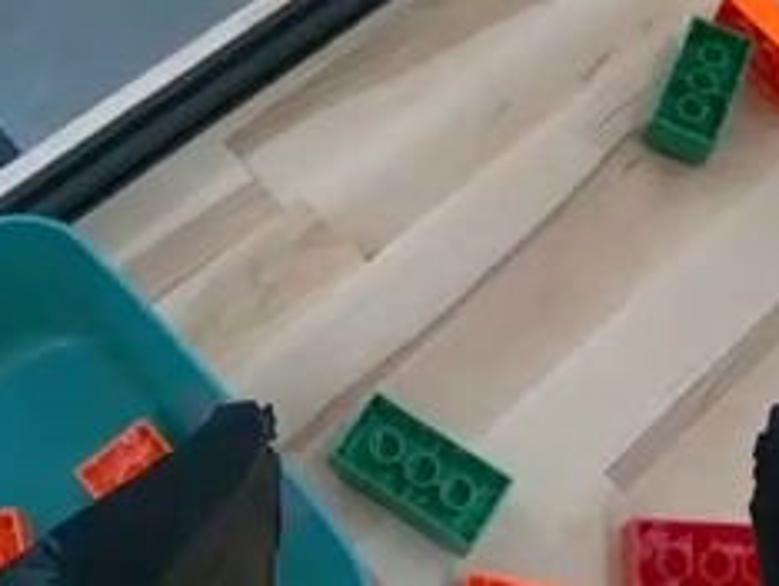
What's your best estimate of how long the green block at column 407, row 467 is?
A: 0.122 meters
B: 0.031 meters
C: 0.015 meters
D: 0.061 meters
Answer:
D
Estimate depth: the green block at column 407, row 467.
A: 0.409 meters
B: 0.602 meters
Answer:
A
